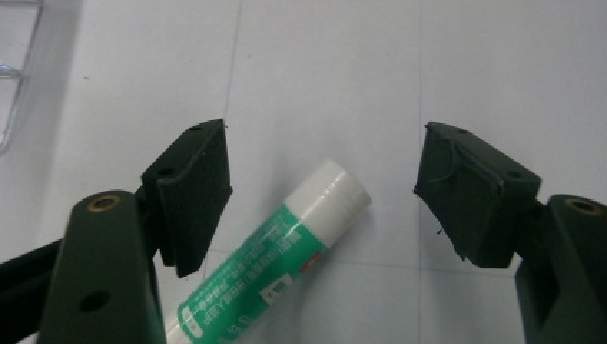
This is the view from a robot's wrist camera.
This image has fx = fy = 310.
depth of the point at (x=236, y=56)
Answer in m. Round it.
I'd estimate 0.16 m.

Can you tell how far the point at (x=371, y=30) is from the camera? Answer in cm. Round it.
16 cm, roughly.

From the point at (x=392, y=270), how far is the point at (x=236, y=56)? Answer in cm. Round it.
The distance is about 13 cm.

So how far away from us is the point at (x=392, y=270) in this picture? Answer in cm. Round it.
Close to 13 cm.

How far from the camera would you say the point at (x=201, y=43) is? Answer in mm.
Roughly 163 mm.

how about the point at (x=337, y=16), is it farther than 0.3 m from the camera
no

